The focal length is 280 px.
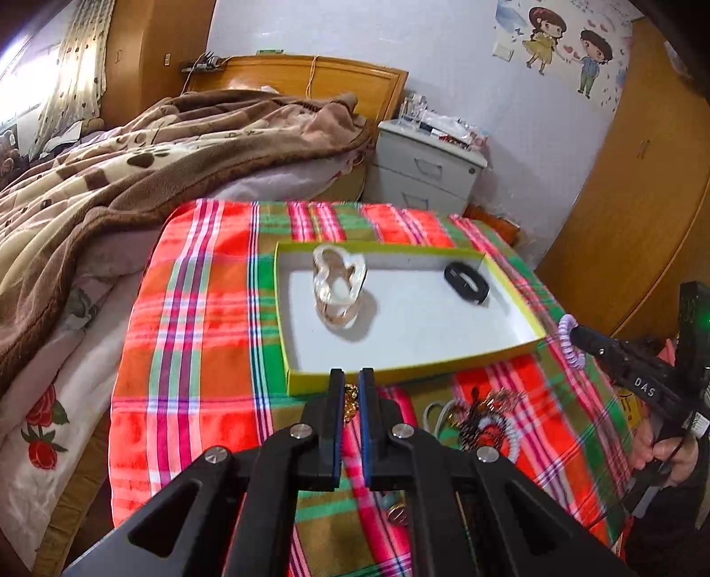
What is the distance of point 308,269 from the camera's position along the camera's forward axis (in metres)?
0.291

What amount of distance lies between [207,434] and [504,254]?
50.0 centimetres

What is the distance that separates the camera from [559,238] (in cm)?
116.1

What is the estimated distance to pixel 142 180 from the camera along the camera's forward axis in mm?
351

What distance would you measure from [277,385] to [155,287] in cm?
16.4

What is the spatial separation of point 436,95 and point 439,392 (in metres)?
1.388

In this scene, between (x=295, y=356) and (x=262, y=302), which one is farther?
(x=262, y=302)

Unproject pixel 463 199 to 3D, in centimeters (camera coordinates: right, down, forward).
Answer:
(39.2, -32.8, 91.1)

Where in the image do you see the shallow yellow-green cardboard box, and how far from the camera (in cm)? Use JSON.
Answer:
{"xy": [413, 370], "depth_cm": 19.8}

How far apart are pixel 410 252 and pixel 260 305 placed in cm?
18.2

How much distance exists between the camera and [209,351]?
0.193 metres

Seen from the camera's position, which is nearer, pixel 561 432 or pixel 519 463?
pixel 519 463

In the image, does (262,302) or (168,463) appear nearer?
(168,463)

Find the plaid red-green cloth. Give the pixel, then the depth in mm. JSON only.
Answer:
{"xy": [198, 338], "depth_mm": 200}

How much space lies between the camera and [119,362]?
266 millimetres

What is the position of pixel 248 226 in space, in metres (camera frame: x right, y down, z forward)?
(-0.132, -0.078, 0.317)

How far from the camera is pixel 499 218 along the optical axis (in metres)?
1.162

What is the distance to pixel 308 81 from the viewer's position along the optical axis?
1126 mm

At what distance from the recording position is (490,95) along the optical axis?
965 millimetres
